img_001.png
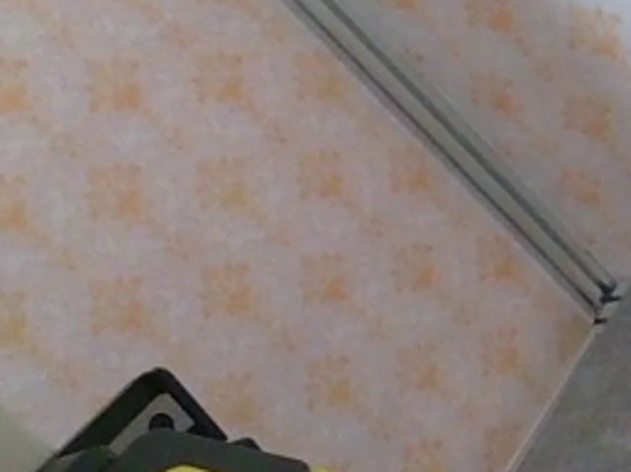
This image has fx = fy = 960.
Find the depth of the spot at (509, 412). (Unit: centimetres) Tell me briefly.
That's 92.2 centimeters.
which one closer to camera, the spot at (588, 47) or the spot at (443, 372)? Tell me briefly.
The closer one is the spot at (588, 47).
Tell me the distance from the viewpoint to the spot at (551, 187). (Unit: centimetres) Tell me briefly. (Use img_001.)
Roughly 91.7 centimeters.
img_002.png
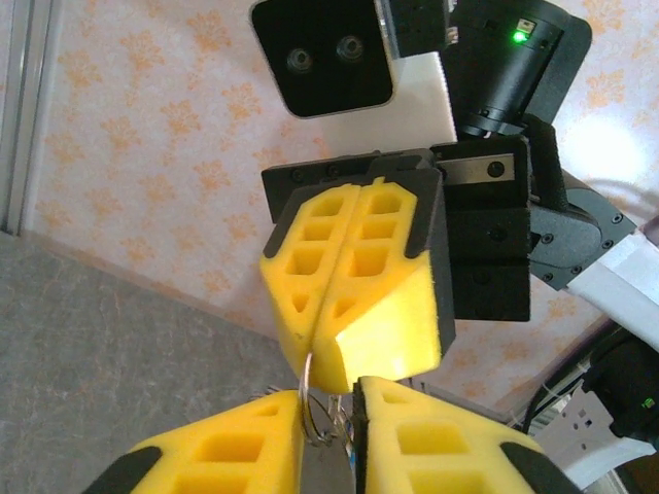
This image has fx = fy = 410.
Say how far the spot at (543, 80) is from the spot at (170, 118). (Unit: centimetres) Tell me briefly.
Looks like 51.6 centimeters.
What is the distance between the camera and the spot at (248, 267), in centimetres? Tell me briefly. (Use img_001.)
Somewhere near 84.9 centimeters.
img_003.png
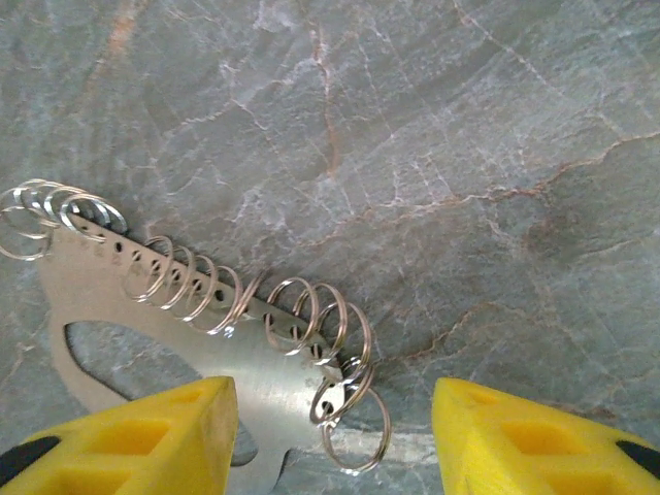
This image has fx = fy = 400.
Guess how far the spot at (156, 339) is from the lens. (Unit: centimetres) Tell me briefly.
The camera is 15.0 centimeters from the spot at (156, 339).
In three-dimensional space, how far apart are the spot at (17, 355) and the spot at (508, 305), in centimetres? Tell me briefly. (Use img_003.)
Just about 21.9 centimeters.
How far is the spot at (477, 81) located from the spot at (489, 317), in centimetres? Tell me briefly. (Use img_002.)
My estimate is 11.5 centimeters.
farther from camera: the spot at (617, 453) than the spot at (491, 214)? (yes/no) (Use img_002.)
Yes
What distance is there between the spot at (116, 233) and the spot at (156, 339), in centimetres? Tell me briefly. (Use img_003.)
Looks like 4.3 centimeters.
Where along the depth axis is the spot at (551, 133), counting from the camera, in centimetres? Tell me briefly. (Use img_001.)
It's about 86.0 centimeters away.
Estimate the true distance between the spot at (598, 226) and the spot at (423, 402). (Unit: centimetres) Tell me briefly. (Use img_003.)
Around 6.3 centimeters, point to point.
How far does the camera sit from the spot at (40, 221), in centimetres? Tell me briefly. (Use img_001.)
78.9 centimeters.
